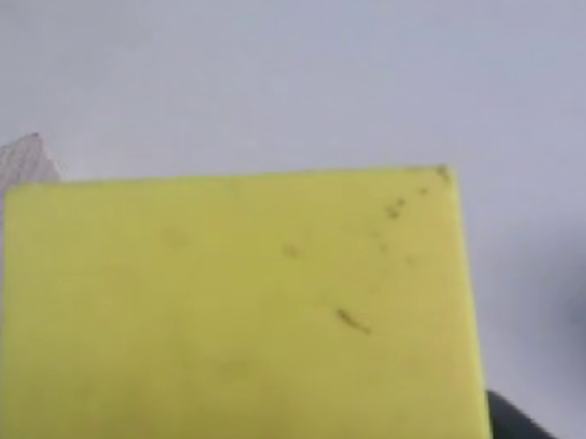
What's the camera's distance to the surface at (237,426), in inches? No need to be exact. 4
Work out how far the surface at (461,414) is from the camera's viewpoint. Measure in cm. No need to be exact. 10
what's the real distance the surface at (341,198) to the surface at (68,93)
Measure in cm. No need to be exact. 26
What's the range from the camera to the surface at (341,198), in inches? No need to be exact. 4
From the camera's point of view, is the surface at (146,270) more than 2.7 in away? yes
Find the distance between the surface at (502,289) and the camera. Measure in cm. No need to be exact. 33
